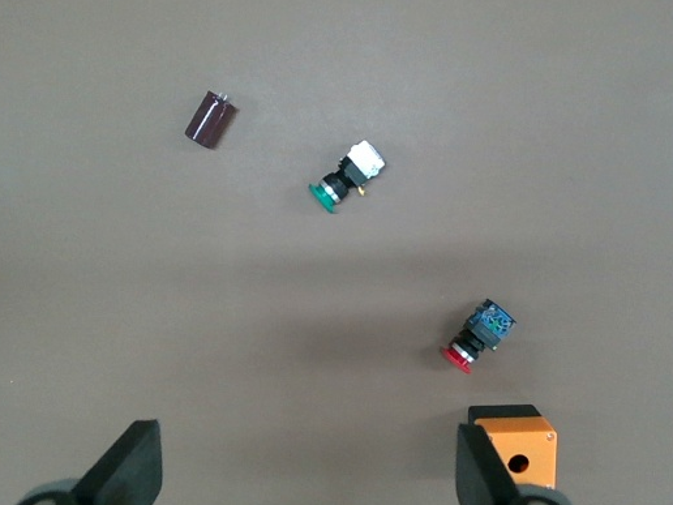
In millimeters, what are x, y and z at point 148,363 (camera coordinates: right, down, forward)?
(-214, 126, 575)

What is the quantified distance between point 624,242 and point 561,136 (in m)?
0.135

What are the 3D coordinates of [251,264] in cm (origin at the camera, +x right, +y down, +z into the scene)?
(-9.3, 1.3, 55.4)

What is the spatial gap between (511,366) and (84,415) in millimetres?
494

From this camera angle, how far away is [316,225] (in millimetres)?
545

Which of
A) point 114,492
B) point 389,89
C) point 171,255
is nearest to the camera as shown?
point 114,492

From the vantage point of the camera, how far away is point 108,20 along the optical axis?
520mm

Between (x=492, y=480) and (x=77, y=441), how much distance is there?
0.608m

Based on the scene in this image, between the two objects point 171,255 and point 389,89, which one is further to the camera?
point 171,255

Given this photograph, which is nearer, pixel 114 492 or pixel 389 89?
pixel 114 492

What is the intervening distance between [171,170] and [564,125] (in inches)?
16.42

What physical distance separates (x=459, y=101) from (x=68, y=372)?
52.8cm

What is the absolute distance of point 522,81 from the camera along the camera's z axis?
1.692 ft

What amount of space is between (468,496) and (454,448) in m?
0.484

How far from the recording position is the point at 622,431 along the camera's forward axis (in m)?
0.570

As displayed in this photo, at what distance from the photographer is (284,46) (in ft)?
1.699

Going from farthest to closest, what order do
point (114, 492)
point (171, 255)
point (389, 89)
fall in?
point (171, 255), point (389, 89), point (114, 492)

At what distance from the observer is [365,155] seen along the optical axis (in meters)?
0.511

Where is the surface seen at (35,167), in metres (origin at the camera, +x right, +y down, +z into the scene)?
(-0.324, -0.091, 0.546)

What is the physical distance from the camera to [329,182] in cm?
51.4

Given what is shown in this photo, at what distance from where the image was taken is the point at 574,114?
51.9 centimetres

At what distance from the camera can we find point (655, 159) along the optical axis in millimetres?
523

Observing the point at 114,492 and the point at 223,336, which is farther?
the point at 223,336
